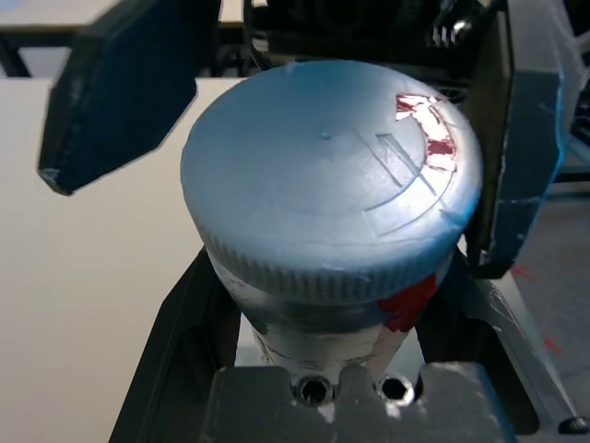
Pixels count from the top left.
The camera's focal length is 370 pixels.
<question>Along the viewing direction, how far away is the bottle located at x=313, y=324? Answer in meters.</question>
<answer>I'd estimate 0.071 meters.</answer>
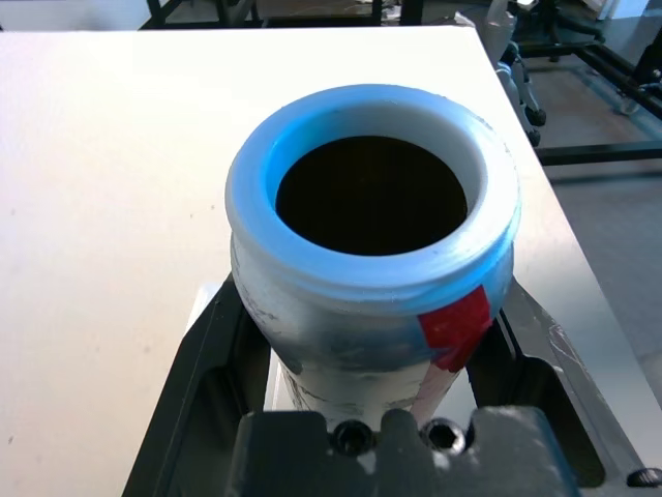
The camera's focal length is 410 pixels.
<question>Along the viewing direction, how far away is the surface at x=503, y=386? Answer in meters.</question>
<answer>I'd estimate 0.082 meters.</answer>
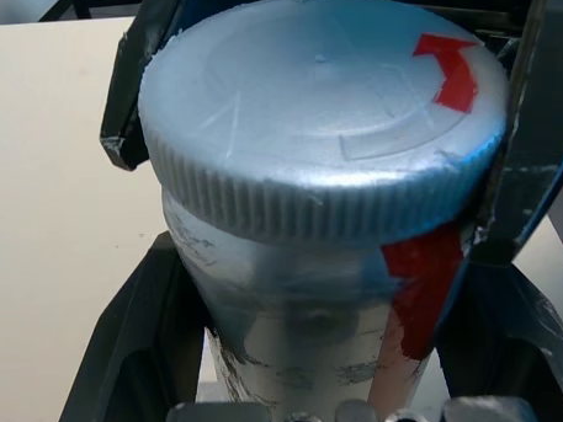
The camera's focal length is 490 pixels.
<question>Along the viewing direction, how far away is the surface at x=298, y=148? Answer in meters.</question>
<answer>I'd estimate 0.068 meters.</answer>
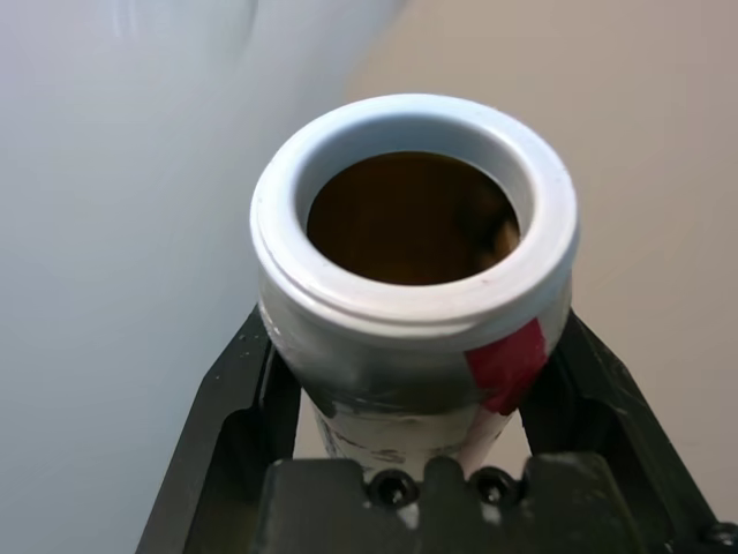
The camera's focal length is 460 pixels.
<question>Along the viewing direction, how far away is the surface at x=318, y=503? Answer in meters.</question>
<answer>I'd estimate 0.059 meters.</answer>
